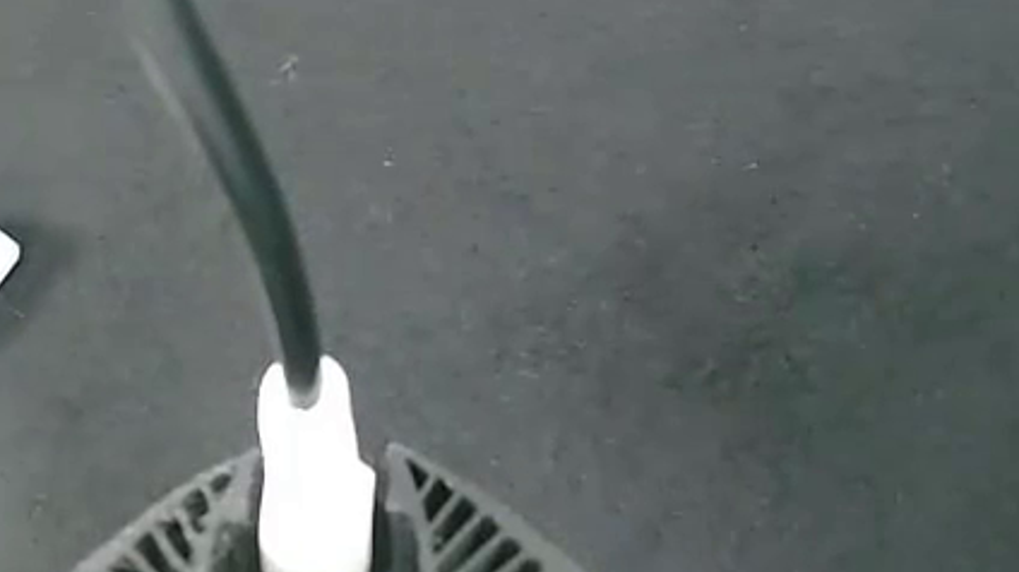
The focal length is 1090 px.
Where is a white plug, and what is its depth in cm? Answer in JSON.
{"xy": [308, 525], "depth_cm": 12.3}
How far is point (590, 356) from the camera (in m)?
0.237
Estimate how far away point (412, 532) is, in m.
0.118
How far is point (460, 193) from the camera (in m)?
0.263
